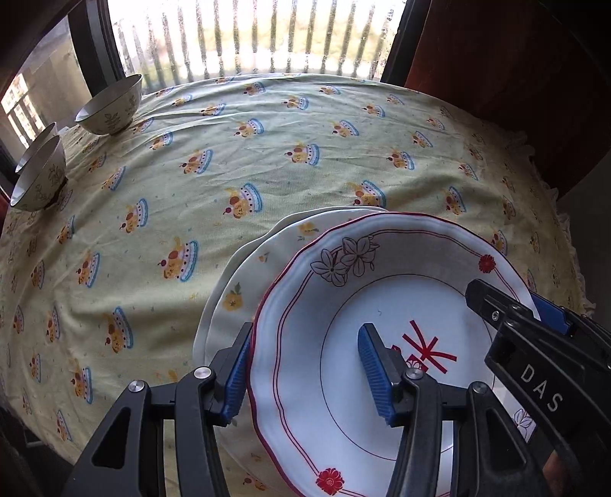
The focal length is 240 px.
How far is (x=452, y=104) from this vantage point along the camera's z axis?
346 mm

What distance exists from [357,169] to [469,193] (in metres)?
0.155

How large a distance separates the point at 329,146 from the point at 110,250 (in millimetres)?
259

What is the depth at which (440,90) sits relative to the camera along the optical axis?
0.332 meters

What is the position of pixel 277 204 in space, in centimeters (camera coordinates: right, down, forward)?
(-2.7, -5.6, 20.5)

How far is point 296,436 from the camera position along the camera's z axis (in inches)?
3.32

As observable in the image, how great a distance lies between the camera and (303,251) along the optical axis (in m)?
0.122

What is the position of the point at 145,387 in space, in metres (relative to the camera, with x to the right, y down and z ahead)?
(-0.060, 0.044, 0.063)

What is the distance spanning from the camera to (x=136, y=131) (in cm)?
23.5

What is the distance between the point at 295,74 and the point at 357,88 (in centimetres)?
10.9

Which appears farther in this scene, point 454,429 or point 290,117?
point 290,117

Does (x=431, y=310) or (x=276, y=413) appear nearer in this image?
(x=276, y=413)

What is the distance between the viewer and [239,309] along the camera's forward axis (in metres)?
0.128

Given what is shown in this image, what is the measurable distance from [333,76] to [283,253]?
37.6 cm

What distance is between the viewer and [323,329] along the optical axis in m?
0.121

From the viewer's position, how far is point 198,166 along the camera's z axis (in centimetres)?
21.5

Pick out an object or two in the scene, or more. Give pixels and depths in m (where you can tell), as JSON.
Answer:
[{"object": "table", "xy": [267, 161], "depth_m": 0.224}, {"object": "barred window", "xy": [252, 38]}, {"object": "yellow-flower plate", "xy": [244, 283], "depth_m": 0.133}]

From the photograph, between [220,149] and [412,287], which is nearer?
[412,287]
